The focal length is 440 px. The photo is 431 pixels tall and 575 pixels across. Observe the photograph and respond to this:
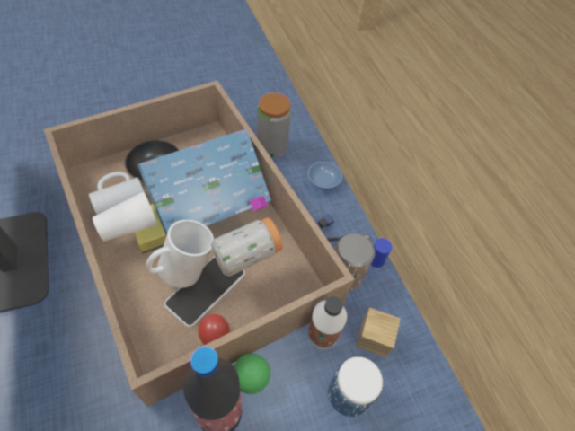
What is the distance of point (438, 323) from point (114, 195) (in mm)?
1189

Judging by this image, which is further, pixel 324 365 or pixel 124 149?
pixel 124 149

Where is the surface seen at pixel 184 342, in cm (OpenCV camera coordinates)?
(-19.0, 23.5, 80.7)

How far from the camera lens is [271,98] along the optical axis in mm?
997

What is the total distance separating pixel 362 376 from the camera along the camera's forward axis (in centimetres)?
69.5

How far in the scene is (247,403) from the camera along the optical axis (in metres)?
0.757

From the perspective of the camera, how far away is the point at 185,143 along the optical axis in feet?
3.589

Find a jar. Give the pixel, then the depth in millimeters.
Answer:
[274,123], 987 millimeters

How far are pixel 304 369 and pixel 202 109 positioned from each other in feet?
2.186

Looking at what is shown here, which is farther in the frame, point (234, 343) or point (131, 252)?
point (131, 252)

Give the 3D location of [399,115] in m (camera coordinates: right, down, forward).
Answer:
(0.559, -0.501, 2.180)

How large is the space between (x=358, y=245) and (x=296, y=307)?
0.586ft

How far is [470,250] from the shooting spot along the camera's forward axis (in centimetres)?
174.4

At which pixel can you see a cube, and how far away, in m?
(378, 332), 0.786 m

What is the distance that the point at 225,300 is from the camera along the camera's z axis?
0.861 meters

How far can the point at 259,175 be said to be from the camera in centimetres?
93.5

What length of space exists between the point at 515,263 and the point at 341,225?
1.085 m

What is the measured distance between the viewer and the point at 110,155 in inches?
41.49

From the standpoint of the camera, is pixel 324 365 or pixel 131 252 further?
pixel 131 252

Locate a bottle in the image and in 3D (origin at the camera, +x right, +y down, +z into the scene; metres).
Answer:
(213, 391), at (-0.093, 0.222, 0.549)

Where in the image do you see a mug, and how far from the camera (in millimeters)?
[114,192], 911 millimeters
